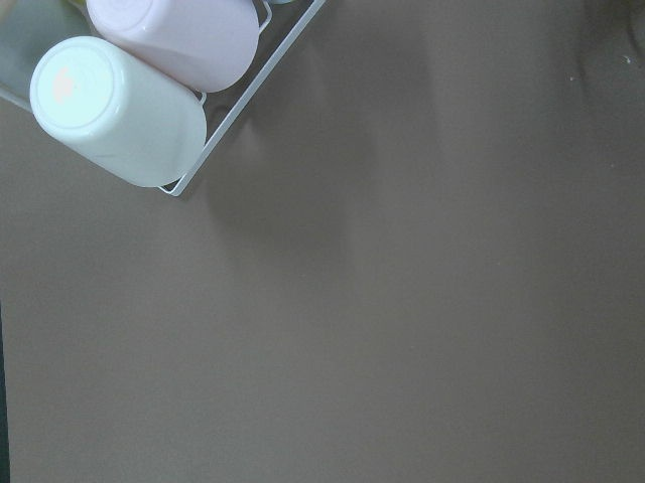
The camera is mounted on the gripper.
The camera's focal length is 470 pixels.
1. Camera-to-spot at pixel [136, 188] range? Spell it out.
sixteen inches
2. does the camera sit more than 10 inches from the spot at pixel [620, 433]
yes
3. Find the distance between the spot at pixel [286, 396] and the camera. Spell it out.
fifteen inches
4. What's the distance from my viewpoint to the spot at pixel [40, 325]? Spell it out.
sixteen inches
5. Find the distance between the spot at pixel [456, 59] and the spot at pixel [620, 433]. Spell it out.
twelve inches
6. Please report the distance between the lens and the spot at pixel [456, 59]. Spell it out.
fifteen inches
